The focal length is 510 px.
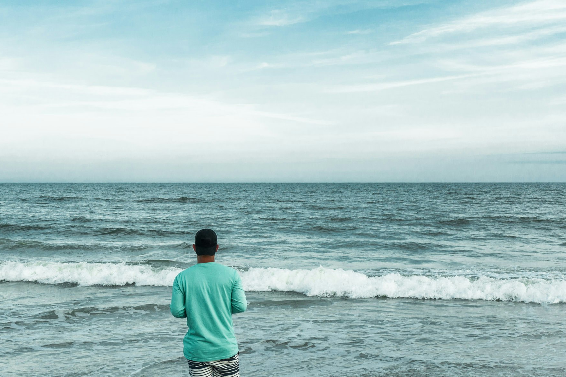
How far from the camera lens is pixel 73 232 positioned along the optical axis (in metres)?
24.2

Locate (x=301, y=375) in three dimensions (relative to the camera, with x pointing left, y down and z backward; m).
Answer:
(-0.22, 2.35, -6.39)

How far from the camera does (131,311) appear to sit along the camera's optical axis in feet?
32.5

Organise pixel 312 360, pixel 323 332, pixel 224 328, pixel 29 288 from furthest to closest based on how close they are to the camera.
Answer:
pixel 29 288, pixel 323 332, pixel 312 360, pixel 224 328

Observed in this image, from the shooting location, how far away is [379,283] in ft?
41.2

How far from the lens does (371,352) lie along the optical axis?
7.48 metres

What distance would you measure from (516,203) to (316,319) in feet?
137

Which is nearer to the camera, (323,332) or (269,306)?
(323,332)

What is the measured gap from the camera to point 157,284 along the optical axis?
524 inches

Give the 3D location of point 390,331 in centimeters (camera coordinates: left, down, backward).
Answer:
(-178, 241, -879)

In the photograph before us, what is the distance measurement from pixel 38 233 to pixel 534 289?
21062 millimetres

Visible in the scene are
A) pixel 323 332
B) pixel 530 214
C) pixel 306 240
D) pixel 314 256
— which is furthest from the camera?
pixel 530 214

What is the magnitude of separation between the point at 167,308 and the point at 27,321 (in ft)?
8.81

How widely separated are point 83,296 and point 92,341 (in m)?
3.96

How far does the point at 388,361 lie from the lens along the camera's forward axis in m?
7.06

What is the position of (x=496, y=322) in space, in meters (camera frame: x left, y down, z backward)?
(-3.79, 2.42, -9.57)

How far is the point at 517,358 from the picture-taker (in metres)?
7.35

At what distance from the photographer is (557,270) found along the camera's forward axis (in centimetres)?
1546

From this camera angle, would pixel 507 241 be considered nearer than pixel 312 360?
No

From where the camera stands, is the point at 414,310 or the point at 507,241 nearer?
the point at 414,310

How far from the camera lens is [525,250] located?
19953mm

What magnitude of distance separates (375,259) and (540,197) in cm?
4484

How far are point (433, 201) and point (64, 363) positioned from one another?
152 ft
